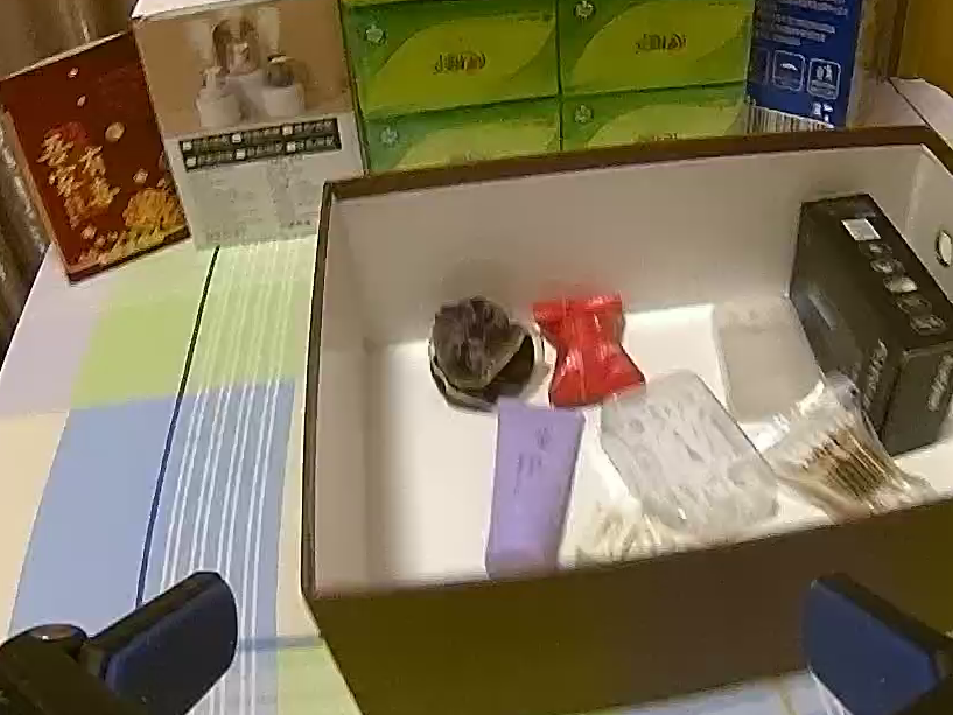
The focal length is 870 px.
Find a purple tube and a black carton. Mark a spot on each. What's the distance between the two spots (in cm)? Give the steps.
Purple tube: pixel (533, 486), depth ≈ 40.1 cm
Black carton: pixel (883, 317), depth ≈ 39.0 cm
Offset across the image ≈ 18.5 cm
Depth offset = 40.1 - 39.0 = 1.1 cm
Distance = sqrt(offset across the image^2 + depth offset^2) = sqrt(18.5^2 + 1.1^2) = 18.5 cm
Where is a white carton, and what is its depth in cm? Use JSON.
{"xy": [242, 96], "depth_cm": 51.4}
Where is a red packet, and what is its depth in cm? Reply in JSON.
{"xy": [591, 352], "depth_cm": 46.0}
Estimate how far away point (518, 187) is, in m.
0.44
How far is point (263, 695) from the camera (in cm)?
35.2
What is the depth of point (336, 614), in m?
0.26
